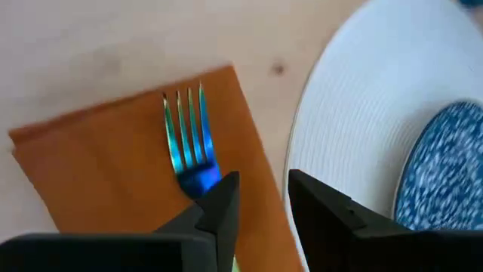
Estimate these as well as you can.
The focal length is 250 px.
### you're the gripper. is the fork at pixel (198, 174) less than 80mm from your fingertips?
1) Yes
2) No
1)

